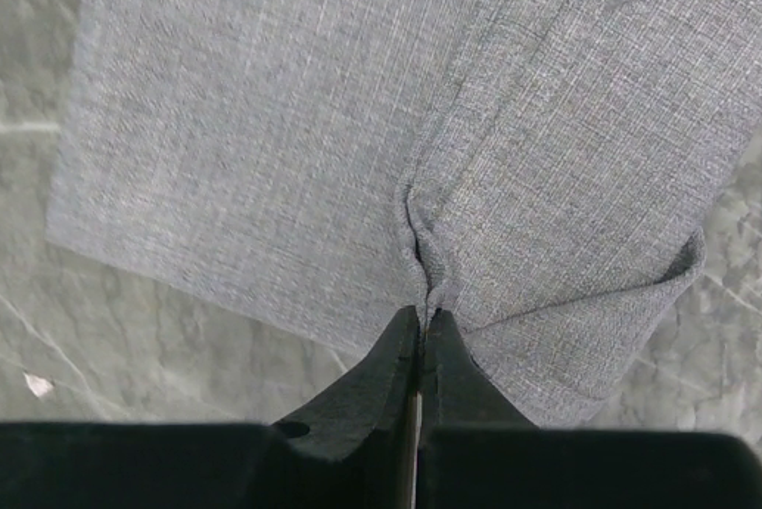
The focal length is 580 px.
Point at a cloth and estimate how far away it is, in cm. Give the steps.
Position in the image: (347, 114)
Opposite edges: (61, 163), (734, 163)
Span in the image = 734 - 61 = 673 px
Physical span ~ 18.9 cm
Distance = focal length * physical span / span in the image = 580 * 18.9 / 673 = 16.3 cm
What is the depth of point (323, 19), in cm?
15.0
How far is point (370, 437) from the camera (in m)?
0.070
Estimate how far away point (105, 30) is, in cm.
15.3
